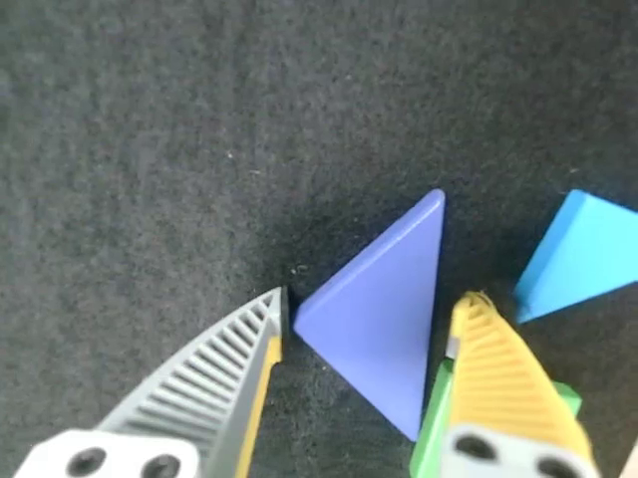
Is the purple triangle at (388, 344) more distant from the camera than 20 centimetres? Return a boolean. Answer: False
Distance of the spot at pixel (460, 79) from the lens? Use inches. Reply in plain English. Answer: Measured from the camera, the spot at pixel (460, 79) is 4 inches away.
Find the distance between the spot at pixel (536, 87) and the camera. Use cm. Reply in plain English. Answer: From the viewpoint of this photo, the spot at pixel (536, 87) is 10 centimetres away.
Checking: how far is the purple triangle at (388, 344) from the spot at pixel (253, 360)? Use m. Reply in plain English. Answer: The 3D distance between the purple triangle at (388, 344) and the spot at pixel (253, 360) comes to 0.03 metres.
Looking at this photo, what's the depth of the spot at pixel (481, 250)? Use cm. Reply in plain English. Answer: From the viewpoint of this photo, the spot at pixel (481, 250) is 11 centimetres away.
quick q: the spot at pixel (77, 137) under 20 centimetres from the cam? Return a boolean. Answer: True
